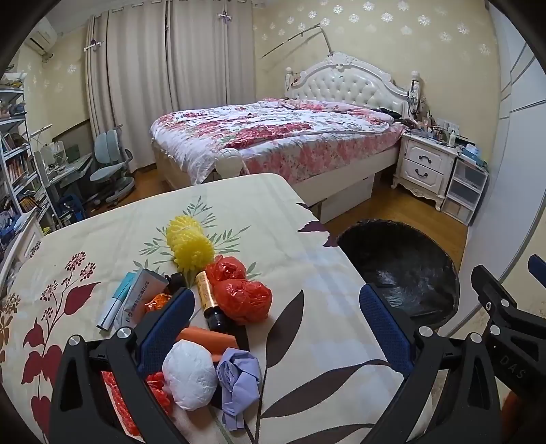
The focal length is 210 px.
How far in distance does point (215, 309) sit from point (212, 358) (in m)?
0.05

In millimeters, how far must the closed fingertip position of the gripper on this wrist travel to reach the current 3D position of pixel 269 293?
55

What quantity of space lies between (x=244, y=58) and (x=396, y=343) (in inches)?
143.66

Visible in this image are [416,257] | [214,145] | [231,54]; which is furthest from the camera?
[231,54]

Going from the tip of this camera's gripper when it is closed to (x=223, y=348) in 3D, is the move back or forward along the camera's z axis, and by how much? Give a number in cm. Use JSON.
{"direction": "forward", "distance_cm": 2.6}

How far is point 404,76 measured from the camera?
1.40 metres

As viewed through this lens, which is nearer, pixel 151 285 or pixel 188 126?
pixel 151 285

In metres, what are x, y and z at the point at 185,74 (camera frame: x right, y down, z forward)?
(-1.215, -2.112, 2.090)

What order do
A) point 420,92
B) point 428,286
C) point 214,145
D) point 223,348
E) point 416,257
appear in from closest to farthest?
1. point 223,348
2. point 428,286
3. point 416,257
4. point 214,145
5. point 420,92

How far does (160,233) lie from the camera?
31.2cm

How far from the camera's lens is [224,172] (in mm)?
655

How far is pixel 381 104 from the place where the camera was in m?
1.73

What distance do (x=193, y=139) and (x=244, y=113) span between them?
850 millimetres

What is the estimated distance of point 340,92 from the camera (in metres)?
2.01

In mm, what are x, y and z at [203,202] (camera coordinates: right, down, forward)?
(-137, -53, 384)

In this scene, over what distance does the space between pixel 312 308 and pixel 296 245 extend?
0.10 meters

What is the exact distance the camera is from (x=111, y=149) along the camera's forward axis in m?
1.73

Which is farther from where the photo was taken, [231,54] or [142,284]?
[231,54]

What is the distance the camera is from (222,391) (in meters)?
0.12

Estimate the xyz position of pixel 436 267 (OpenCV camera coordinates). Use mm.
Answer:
(345, 81, 342)

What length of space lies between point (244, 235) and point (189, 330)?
0.549ft

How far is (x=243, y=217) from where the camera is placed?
34.0cm

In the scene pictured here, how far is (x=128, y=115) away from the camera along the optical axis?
6.236ft

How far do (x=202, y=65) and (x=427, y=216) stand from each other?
10.714ft

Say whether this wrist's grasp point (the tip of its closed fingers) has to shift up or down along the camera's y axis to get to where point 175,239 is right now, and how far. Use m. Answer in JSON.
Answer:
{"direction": "up", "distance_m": 0.022}

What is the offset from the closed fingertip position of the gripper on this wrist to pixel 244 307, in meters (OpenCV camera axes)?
(-0.025, 0.031, 0.036)
